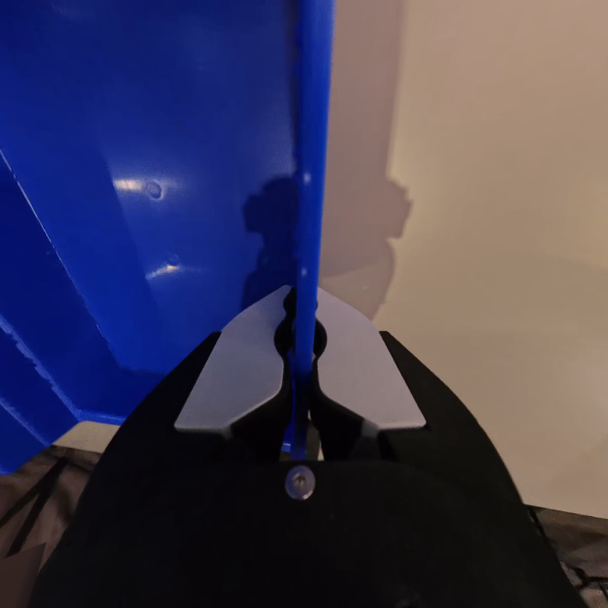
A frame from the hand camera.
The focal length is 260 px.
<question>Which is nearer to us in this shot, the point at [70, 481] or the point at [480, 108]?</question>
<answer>the point at [480, 108]</answer>
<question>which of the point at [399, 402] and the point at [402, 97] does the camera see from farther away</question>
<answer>the point at [402, 97]</answer>
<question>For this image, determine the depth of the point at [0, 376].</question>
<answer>about 6.6 inches</answer>
